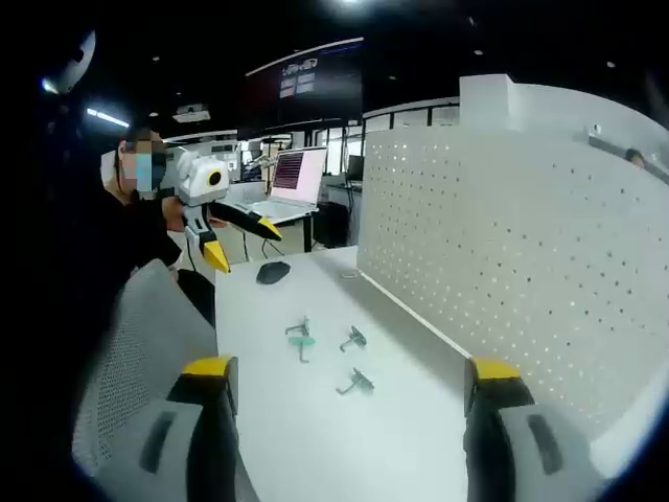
Input: What's the distance to pixel (x=474, y=157) from the camera position in cm?
Output: 26.4
Input: Is the camera more than 50 centimetres away from pixel (x=280, y=173)? Reply YES or NO.
Output: YES
Input: Checking: how far is pixel (x=316, y=178) from my camera right now in cm?
Output: 77.7
Input: 11 centimetres: is pixel (x=463, y=382) farther than that from the camera? Reply YES or NO.
Output: YES
Input: Of the two, pixel (x=447, y=269) and pixel (x=318, y=172), which one is farther back?
Output: pixel (x=318, y=172)
Input: how far apart pixel (x=463, y=382) and pixel (x=280, y=173)
In cm, please.
Output: 98.7
Input: In this picture, how far from the camera is pixel (x=374, y=370) in cm?
Output: 30.6
Input: Tell me how far it is between pixel (x=474, y=157) and pixel (x=447, y=269). In cm, please.
Output: 18.9
